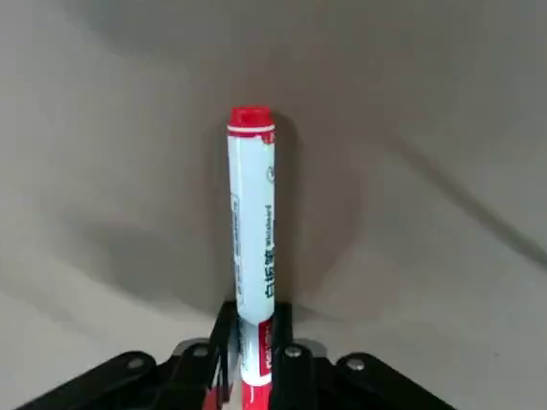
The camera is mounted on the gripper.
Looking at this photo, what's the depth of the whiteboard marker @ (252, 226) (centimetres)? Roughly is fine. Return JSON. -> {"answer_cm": 12}
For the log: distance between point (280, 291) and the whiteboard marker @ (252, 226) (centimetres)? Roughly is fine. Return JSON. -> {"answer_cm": 4}
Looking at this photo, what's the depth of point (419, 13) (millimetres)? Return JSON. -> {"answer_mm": 112}
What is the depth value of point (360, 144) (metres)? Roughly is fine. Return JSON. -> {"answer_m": 0.13}
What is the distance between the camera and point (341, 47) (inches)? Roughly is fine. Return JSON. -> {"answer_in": 5}
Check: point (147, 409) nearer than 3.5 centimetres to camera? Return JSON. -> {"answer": false}
